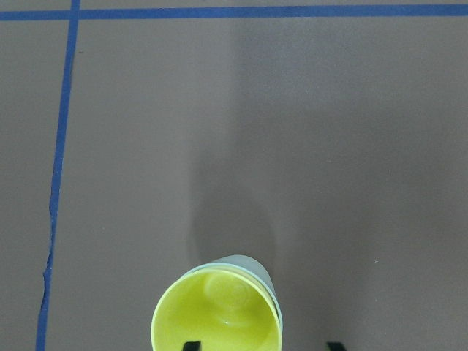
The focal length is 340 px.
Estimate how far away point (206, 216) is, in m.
0.308
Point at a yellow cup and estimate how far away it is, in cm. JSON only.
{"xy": [221, 306], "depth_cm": 28.5}
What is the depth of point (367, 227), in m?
0.286
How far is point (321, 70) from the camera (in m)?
0.298
